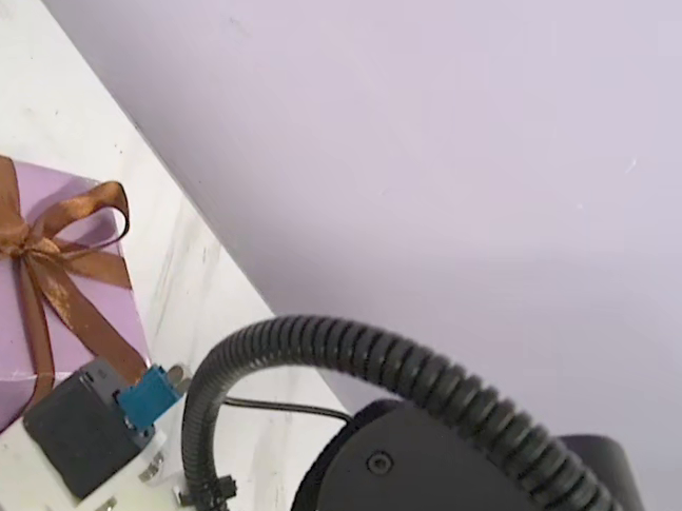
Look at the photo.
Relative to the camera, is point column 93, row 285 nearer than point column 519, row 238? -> Yes
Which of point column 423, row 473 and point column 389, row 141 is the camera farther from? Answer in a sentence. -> Given point column 423, row 473 and point column 389, row 141, the farther one from the lens is point column 389, row 141.
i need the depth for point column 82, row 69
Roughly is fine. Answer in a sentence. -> The photo places point column 82, row 69 at a depth of 603 mm.
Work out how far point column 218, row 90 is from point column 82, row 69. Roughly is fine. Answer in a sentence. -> Going straight from point column 218, row 90 to point column 82, row 69 covers 125 mm.
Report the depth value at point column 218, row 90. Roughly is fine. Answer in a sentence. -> Relative to the camera, point column 218, row 90 sits at a depth of 659 mm.
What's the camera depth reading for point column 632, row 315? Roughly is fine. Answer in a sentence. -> The photo places point column 632, row 315 at a depth of 618 mm.
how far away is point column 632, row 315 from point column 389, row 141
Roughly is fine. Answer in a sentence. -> From point column 389, row 141 to point column 632, row 315 it is 233 mm.
